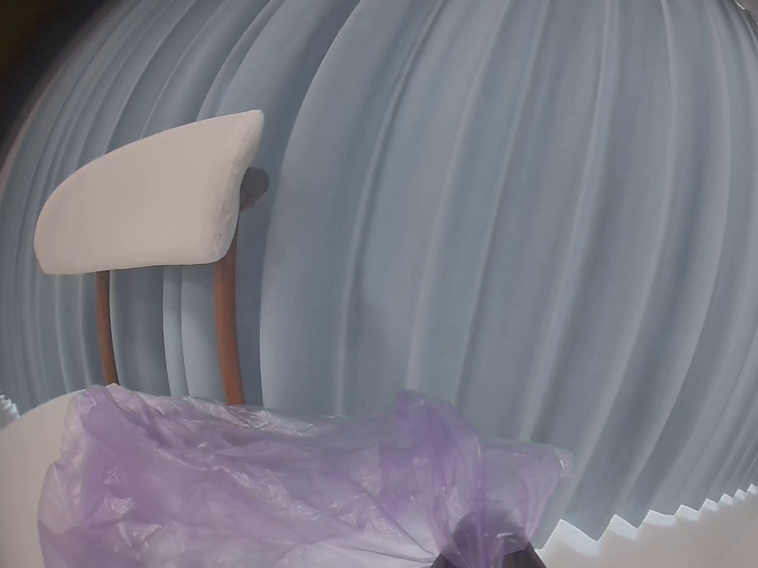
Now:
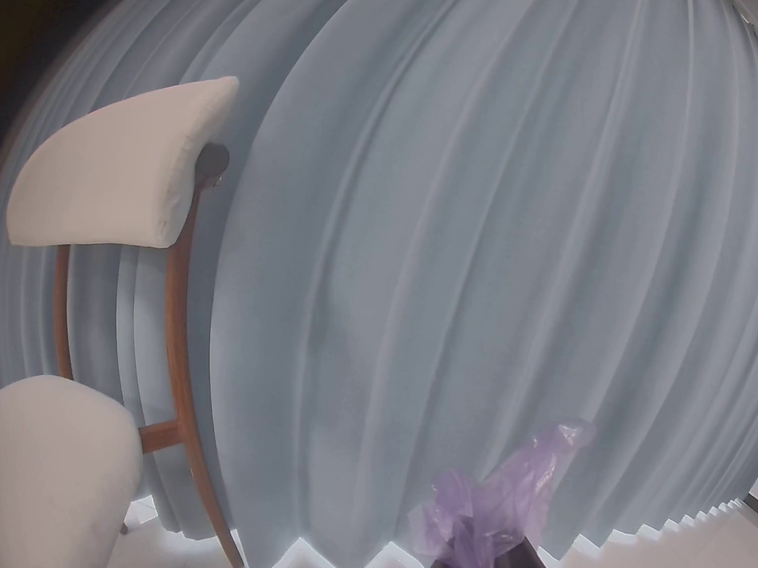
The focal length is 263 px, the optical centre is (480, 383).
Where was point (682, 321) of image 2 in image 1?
[698, 291]
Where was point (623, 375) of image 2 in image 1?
[645, 350]
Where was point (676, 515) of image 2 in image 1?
[714, 494]
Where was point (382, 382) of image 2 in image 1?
[416, 367]
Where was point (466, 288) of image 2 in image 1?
[485, 278]
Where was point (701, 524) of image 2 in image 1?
[740, 502]
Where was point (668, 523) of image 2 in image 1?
[707, 502]
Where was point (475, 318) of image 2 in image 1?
[496, 304]
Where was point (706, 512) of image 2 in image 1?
[745, 490]
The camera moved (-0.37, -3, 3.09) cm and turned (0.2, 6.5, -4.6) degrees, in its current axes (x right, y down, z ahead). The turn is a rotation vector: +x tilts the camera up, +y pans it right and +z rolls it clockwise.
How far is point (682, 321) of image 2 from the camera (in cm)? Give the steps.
In image 1: (698, 291)
Lens distortion: too large to triangulate
Depth by eye ≈ 49.3 cm
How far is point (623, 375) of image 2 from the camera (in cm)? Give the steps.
In image 1: (645, 350)
Lens distortion: too large to triangulate
Depth by eye ≈ 56.9 cm
